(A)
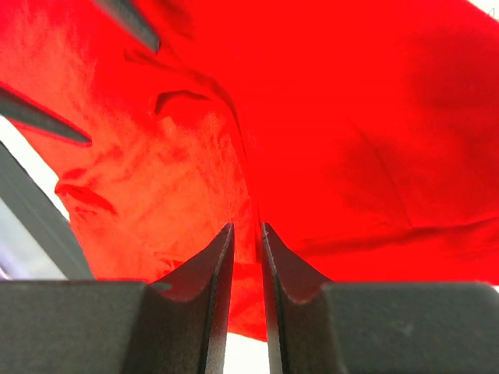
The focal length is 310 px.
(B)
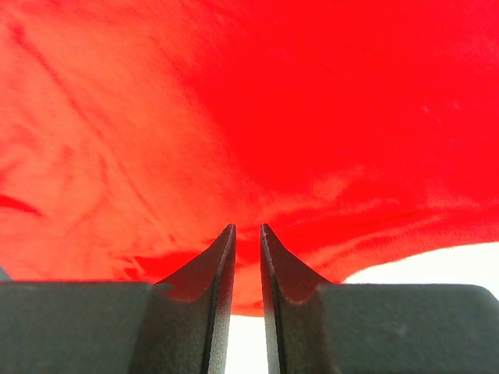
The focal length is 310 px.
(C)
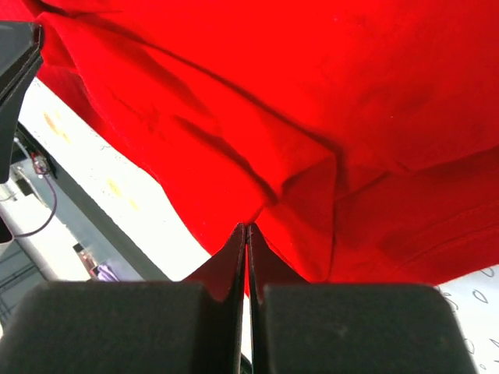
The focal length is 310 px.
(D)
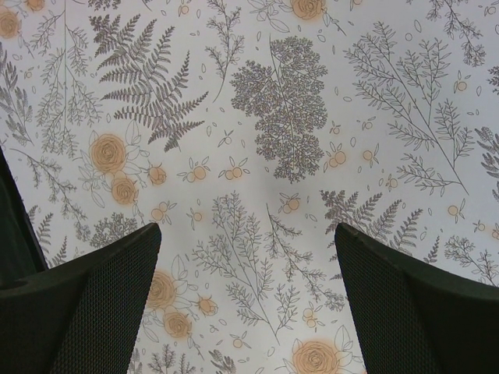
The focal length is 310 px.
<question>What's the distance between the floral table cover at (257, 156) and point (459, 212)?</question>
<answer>Approx. 186 millimeters.</answer>
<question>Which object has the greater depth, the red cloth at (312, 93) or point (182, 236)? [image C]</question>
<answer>Point (182, 236).</answer>
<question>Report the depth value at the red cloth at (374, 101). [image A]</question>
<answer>Approx. 146 millimeters.</answer>
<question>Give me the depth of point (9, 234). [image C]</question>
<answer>Approx. 229 millimeters.</answer>
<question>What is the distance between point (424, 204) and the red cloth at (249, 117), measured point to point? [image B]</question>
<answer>Approx. 102 millimeters.</answer>
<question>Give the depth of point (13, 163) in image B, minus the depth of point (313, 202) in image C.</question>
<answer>73 millimeters.</answer>
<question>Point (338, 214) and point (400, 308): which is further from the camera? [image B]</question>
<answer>Point (338, 214).</answer>
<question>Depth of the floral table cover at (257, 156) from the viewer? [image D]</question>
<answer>Approx. 288 millimeters.</answer>
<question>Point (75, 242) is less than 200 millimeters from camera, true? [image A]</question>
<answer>No.</answer>
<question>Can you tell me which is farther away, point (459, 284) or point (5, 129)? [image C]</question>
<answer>Point (5, 129).</answer>
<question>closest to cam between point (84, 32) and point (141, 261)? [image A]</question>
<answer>Point (84, 32).</answer>
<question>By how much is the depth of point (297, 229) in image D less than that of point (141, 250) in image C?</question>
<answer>163 millimeters.</answer>
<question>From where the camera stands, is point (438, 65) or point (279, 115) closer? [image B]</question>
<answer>Point (438, 65).</answer>
